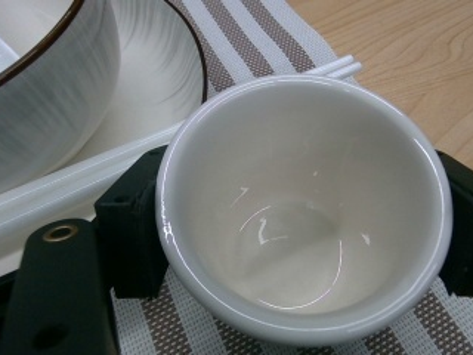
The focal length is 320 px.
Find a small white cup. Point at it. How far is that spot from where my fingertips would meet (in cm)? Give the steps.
Where the fingertips would meet: pixel (286, 163), depth ≈ 10.8 cm
Small white cup: pixel (302, 200), depth ≈ 12.0 cm
Forward = object depth − fingertip depth = 12.0 − 10.8 = 1.2 cm
Right of the fingertips ≈ 0.7 cm
Down from the fingertips ≈ 1.3 cm
Distance = √(forward² + right² + down²) = √(1.2² + 0.7² + 1.3²) = 1.9 cm
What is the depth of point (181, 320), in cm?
12.0
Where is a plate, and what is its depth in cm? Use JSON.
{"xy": [158, 73], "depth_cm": 16.3}
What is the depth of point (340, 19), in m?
0.203
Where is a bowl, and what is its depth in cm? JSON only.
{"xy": [25, 89], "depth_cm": 8.2}
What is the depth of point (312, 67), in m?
0.182
